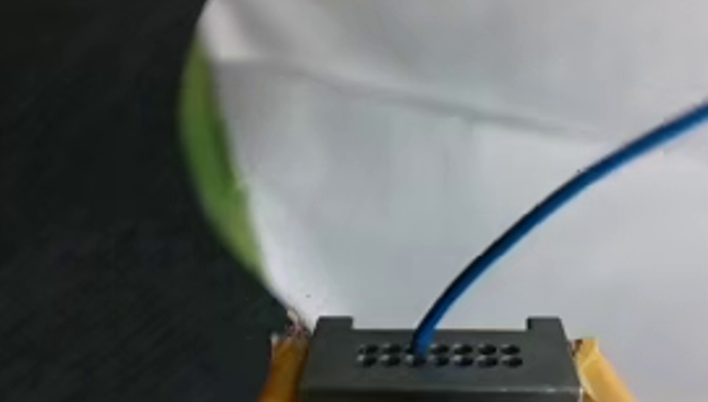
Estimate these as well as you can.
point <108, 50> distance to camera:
477 mm
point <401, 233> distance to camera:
558 mm
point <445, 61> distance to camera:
476 mm
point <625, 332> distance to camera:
497 mm
